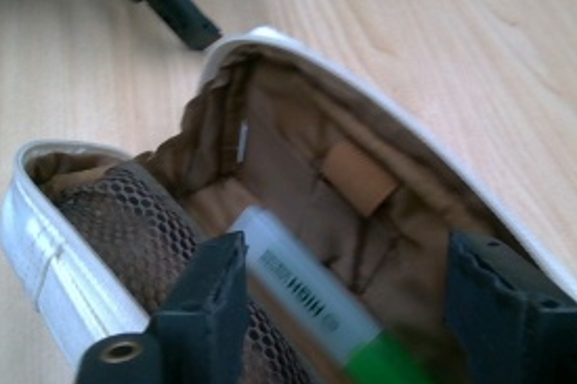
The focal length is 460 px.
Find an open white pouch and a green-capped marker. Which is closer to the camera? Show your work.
Open white pouch: at (61, 265), depth ≈ 13.0 cm
Green-capped marker: at (336, 309), depth ≈ 19.4 cm
Compare the depths: 13.0 < 19.4
Closer: open white pouch
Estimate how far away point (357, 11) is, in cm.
31.1
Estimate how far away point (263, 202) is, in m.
0.22
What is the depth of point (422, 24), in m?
0.31
